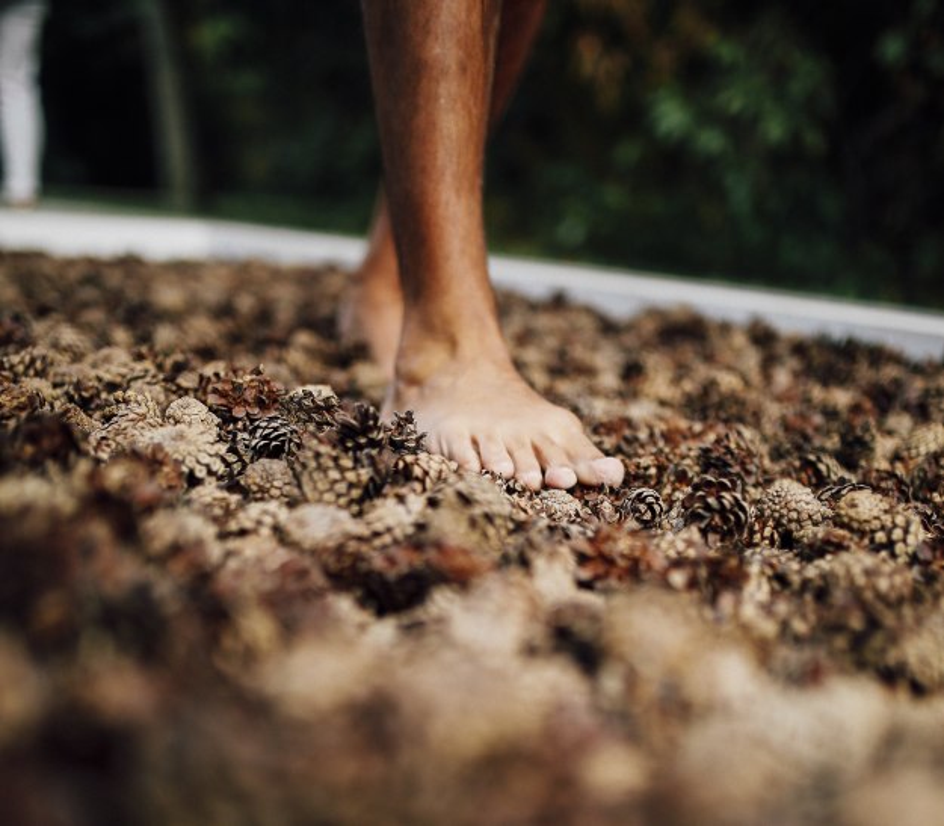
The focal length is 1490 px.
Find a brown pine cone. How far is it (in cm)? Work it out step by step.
Pixel: (879, 523)
Edge pixels: (839, 502), (920, 542)
Apparent size = √((920 - 839)² + (542 - 502)²) = 90 px
Actual size ≈ 5.1 cm
Distance = focal length · actual size / apparent size = 1490 · 5.1 / 90 = 84.4 cm
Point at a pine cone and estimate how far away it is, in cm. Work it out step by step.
Pixel: (189, 449)
Edge pixels: (144, 432), (225, 464)
Apparent size = √((225 - 144)² + (464 - 432)²) = 87 px
Actual size ≈ 4.9 cm
Distance = focal length · actual size / apparent size = 1490 · 4.9 / 87 = 83.9 cm
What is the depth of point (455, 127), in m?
0.999
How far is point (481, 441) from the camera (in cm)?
92.7
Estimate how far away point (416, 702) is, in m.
0.591
